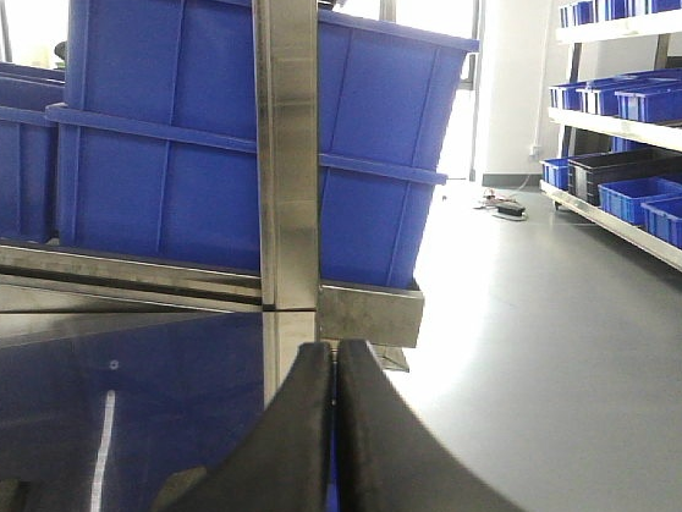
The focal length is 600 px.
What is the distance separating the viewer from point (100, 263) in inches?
27.26

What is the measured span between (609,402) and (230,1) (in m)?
2.05

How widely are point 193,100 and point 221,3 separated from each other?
11.2 centimetres

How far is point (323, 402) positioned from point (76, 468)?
36.7 cm

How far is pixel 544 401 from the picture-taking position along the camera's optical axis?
2199 mm

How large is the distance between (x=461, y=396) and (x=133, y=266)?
1755 millimetres

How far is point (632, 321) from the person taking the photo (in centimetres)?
282.3

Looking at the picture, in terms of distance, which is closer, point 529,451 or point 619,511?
point 619,511

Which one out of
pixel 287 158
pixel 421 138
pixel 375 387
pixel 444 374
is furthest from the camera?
pixel 444 374

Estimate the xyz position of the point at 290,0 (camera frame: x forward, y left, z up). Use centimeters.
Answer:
(57.9, 4.9, 24.9)

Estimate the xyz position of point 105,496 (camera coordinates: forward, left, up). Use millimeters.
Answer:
(374, 144, -147)

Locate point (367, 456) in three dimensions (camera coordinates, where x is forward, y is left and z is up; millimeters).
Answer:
(79, -3, -26)

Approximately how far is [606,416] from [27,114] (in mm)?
2039

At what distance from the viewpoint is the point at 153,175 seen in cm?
71.1

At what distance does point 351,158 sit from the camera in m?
0.71

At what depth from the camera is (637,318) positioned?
2.85m

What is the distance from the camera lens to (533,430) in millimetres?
2032

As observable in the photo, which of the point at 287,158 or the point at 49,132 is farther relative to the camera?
the point at 49,132

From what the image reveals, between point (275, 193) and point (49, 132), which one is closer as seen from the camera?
point (275, 193)

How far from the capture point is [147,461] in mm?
407

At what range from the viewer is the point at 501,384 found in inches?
91.17

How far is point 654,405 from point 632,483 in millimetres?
487

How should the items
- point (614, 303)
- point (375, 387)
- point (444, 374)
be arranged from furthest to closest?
1. point (614, 303)
2. point (444, 374)
3. point (375, 387)
